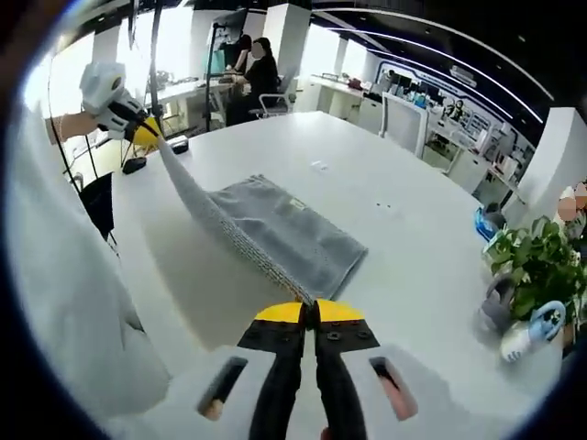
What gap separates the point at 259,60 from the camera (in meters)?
1.505

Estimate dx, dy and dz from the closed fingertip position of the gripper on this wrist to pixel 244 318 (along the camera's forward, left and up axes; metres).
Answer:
(0.118, 0.098, -0.098)

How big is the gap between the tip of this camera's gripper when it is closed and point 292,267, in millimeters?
198

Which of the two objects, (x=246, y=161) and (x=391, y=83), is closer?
(x=246, y=161)

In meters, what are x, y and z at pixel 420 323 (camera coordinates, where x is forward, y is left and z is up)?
(0.270, -0.217, -0.203)

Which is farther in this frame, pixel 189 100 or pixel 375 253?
pixel 189 100

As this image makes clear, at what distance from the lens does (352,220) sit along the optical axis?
17.30 inches

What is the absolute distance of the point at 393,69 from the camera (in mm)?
4780

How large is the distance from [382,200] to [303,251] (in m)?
0.305

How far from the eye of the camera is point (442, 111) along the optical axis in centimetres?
236.1

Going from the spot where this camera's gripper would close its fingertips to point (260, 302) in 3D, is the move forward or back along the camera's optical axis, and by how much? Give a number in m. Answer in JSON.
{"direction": "forward", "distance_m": 0.140}

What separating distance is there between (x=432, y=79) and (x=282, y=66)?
4.873 metres

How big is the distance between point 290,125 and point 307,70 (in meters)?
4.741

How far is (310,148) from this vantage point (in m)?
0.675

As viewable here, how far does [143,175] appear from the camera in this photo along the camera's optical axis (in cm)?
43.7

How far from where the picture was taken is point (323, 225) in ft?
1.321

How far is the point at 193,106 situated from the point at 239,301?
117.74 inches

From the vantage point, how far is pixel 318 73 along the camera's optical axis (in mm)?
4375

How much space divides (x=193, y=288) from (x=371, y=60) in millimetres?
7524

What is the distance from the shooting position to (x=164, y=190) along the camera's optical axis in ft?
1.342

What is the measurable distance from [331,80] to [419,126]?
14.167 feet

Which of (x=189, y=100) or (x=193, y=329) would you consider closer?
(x=193, y=329)

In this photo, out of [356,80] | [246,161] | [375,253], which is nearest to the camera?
[375,253]

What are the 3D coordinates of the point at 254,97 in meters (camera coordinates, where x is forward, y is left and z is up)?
(1.843, 0.551, 1.311)

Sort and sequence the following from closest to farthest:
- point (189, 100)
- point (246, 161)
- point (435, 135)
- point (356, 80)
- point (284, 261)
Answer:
point (284, 261) → point (246, 161) → point (189, 100) → point (356, 80) → point (435, 135)

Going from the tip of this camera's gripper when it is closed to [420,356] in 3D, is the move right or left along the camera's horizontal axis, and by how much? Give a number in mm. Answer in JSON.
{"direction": "right", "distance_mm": 192}

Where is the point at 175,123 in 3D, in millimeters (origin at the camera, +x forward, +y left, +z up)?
(2449, 2133, 1519)
